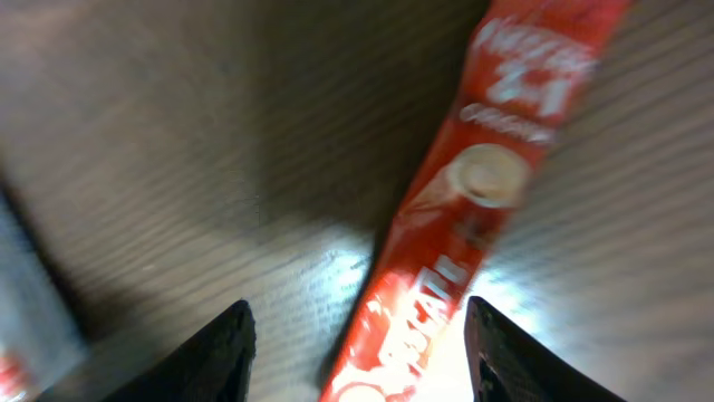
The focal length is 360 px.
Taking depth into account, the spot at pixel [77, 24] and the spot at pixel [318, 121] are 0.082 metres apart.
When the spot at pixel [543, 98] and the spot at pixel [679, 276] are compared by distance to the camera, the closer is the spot at pixel [543, 98].
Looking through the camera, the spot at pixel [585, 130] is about 0.103 metres away.
